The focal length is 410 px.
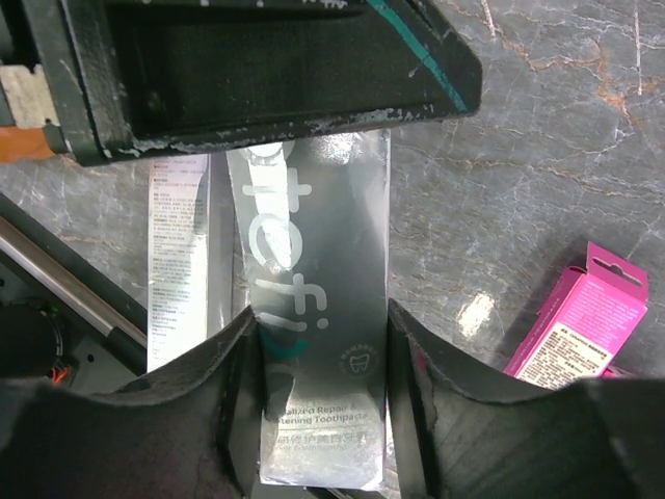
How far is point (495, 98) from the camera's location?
0.251 m

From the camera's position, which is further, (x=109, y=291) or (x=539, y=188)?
(x=109, y=291)

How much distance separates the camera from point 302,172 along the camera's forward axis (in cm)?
10.2

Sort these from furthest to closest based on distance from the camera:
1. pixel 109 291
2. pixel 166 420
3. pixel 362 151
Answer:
pixel 109 291 > pixel 362 151 > pixel 166 420

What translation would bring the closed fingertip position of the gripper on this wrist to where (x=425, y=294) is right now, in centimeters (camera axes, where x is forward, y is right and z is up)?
(12.0, 6.5, -0.9)

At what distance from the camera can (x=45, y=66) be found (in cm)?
5.9

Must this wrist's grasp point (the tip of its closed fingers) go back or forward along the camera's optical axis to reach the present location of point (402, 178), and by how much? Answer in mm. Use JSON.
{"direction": "forward", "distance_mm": 117}

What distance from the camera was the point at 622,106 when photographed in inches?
9.31

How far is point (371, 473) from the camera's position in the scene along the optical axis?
13.1 centimetres

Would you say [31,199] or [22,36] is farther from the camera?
[31,199]

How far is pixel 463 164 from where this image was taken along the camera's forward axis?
0.258m

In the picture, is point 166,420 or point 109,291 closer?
point 166,420

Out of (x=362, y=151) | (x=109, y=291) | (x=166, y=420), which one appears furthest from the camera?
(x=109, y=291)

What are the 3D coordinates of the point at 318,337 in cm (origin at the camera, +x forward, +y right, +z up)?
(11.7, -0.4, -2.5)

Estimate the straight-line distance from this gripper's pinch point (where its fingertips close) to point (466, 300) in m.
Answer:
0.147

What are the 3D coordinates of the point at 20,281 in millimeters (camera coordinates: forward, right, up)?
(327, -253, -25)

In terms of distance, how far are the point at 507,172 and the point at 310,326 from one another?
0.193 m

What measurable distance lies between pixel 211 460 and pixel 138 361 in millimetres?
283

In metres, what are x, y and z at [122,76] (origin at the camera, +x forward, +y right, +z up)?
(0.062, -0.032, 0.027)

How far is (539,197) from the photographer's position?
0.250 metres

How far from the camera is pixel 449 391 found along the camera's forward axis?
2.66 inches

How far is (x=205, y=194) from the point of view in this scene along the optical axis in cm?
25.6

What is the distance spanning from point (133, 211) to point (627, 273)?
332 mm

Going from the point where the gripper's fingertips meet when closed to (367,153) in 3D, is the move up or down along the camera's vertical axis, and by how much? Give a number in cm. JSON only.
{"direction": "up", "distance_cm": 4.5}

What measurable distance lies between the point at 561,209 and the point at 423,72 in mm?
199

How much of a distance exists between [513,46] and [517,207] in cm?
9.8

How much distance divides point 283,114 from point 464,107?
4.6 centimetres
